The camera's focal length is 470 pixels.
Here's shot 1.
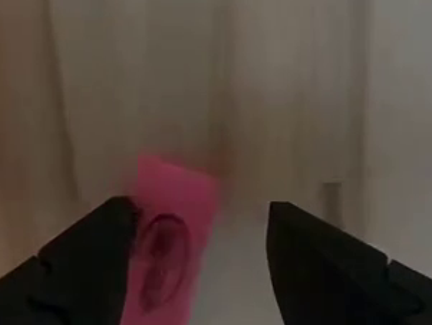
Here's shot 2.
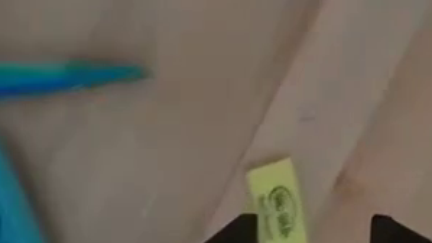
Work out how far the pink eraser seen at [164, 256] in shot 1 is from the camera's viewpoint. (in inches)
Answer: 4.1
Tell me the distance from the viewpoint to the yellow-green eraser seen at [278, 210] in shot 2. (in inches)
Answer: 8.4
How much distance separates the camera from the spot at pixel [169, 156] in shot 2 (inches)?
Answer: 7.9
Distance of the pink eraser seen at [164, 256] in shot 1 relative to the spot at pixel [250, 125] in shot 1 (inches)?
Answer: 1.4
